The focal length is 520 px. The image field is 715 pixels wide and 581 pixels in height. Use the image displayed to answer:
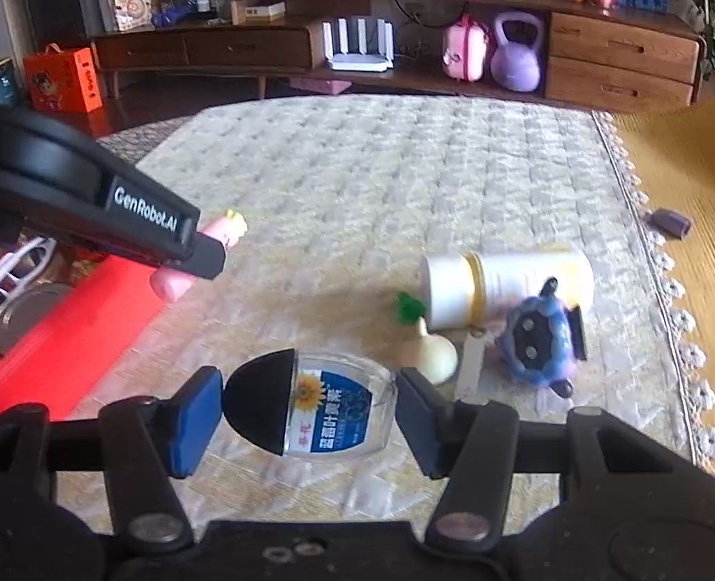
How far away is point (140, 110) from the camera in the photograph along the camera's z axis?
2016 millimetres

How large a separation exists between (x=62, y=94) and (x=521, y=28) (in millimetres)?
2041

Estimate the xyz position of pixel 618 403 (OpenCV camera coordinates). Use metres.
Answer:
(0.152, 0.067, 0.271)

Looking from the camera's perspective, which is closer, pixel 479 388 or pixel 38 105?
pixel 479 388

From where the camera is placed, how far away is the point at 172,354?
31.2 centimetres

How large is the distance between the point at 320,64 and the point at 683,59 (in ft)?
4.22

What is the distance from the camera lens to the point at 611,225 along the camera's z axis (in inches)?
16.08

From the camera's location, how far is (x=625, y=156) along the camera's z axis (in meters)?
0.51

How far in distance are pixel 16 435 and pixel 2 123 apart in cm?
6.8

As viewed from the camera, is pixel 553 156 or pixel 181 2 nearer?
pixel 553 156

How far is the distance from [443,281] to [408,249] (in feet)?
0.32

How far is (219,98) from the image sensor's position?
6.628ft

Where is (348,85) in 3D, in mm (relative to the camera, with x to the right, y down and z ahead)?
(-30, -844, 2041)

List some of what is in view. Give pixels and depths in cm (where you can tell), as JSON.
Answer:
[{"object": "pink toy", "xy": [221, 227]}, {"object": "flat metal strip", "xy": [473, 360], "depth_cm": 29.4}, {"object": "blue sunflower label", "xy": [315, 413], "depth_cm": 13.1}]

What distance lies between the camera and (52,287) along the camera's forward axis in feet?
1.02

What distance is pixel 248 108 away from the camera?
63.0 cm

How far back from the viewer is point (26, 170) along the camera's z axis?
9.5cm

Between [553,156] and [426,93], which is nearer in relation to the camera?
[553,156]
